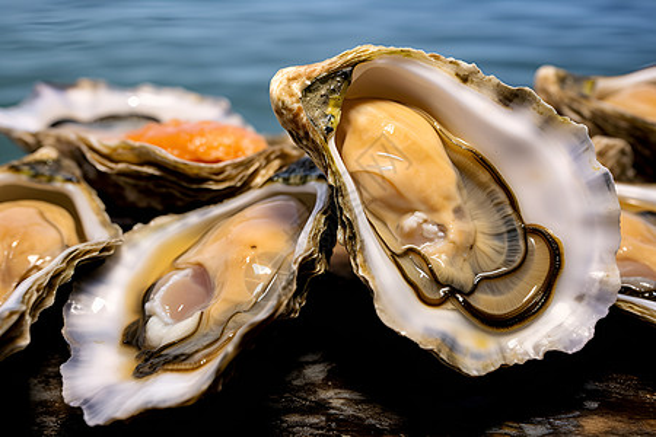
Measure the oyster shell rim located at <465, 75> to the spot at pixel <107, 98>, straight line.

18.9 centimetres

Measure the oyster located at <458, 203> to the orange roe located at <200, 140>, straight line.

10.1 centimetres

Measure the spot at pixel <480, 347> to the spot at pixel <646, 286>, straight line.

5.0 centimetres

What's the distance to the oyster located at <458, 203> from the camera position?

22.1 centimetres

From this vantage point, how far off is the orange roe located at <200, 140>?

28.9 centimetres

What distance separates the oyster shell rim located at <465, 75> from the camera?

21.6 centimetres

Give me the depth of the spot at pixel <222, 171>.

26.8 centimetres

